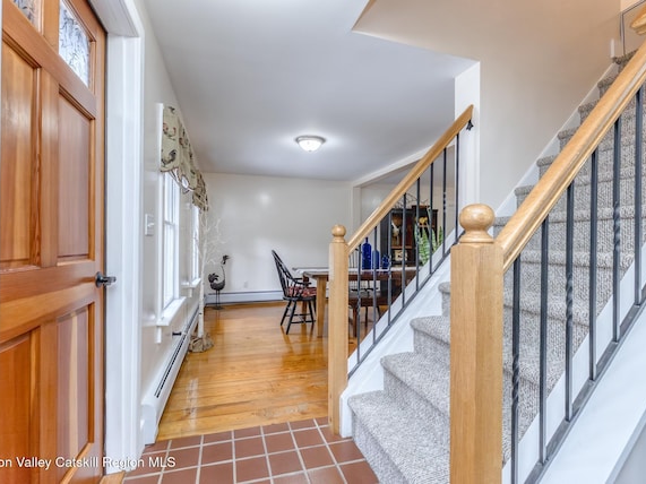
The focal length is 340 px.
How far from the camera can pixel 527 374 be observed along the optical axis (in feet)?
3.91

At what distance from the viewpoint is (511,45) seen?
229 cm

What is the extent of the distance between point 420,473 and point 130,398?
1.26 m

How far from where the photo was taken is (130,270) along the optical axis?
153 cm

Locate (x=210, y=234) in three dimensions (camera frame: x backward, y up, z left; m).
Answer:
(-5.75, 0.12, 1.91)

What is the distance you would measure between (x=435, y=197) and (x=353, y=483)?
6.52 m

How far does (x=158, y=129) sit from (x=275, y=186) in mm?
4150

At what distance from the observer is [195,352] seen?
10.6ft

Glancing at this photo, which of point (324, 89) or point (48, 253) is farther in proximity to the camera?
point (324, 89)

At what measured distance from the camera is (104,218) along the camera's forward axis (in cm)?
147

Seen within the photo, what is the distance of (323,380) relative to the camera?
8.46 ft

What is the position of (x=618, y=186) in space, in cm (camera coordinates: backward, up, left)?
(-109, 18, -97)

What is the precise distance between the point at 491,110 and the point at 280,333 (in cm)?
303

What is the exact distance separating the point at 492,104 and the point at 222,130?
8.56 feet

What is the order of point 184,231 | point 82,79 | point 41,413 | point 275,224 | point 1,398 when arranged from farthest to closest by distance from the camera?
1. point 275,224
2. point 184,231
3. point 82,79
4. point 41,413
5. point 1,398

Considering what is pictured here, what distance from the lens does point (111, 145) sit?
4.86 ft

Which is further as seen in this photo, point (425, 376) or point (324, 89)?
point (324, 89)

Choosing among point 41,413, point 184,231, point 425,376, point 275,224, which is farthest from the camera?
point 275,224

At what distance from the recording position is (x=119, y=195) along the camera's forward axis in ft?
4.90

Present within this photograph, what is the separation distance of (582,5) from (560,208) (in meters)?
1.57

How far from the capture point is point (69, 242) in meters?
1.19

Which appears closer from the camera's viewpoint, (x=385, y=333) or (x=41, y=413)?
(x=41, y=413)

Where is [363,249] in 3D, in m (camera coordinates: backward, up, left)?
(-4.16, -0.09, -0.51)
